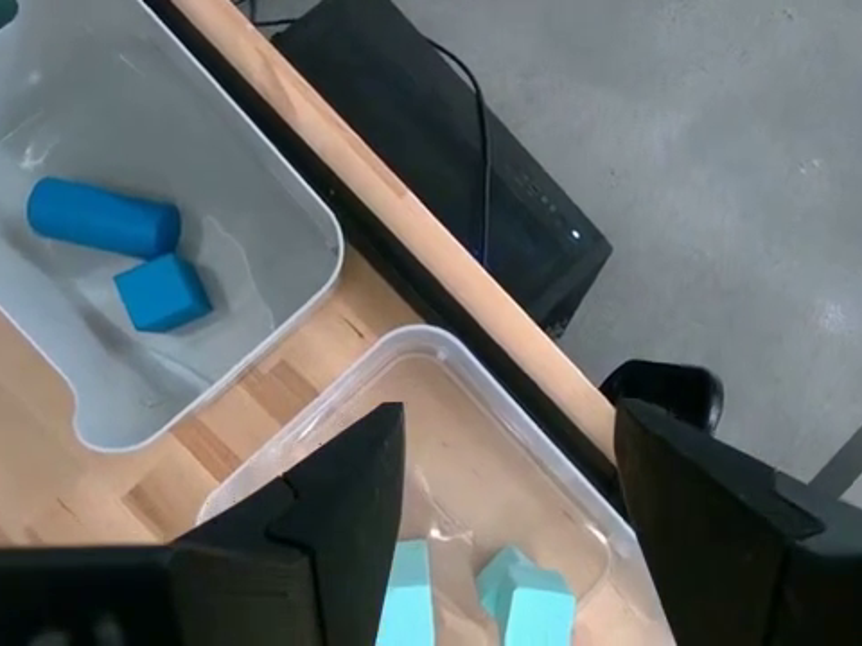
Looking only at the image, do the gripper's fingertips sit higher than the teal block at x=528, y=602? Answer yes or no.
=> yes
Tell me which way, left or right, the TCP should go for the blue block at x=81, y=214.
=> left
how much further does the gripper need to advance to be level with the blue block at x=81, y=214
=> 19.1 cm
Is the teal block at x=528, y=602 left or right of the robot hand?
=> right
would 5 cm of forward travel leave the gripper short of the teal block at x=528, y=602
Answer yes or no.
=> yes
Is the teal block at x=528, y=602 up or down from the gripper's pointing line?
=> down
